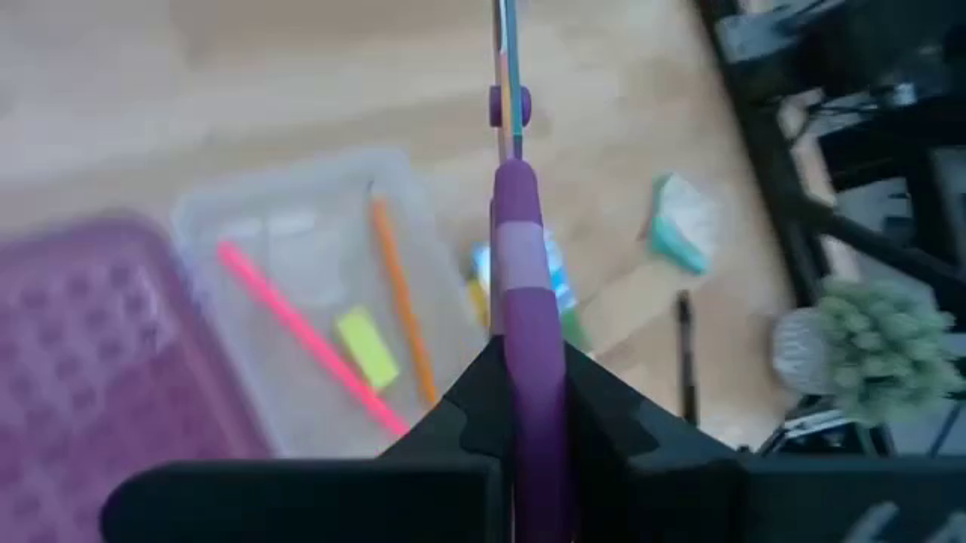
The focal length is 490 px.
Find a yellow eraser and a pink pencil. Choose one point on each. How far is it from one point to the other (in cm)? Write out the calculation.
Yellow eraser: at (367, 347), depth ~ 29.3 cm
Pink pencil: at (239, 264), depth ~ 26.7 cm
Gap across the image ~ 8.1 cm
Depth gap = 29.3 - 26.7 = 2.6 cm
Distance = sqrt(gap across the image**2 + depth gap**2) = sqrt(8.1**2 + 2.6**2) = 8.5 cm
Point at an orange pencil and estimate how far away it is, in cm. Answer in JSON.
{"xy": [381, 213], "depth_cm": 31.5}
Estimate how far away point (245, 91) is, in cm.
28.6
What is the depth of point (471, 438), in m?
0.063
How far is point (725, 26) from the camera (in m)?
0.548
